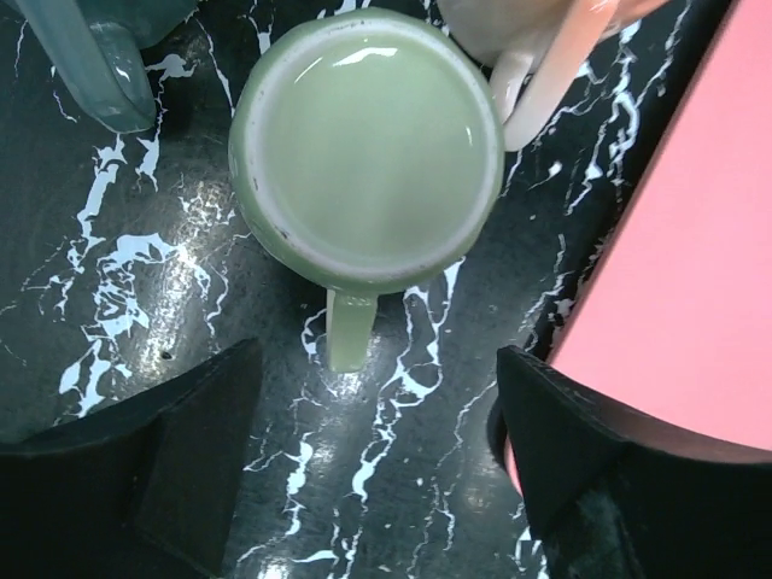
How far does the hand need to go straight ahead to be even with the mug at (x=366, y=141)?
a. 8.5 in
b. 2.4 in
c. 1.3 in
d. 4.6 in
c
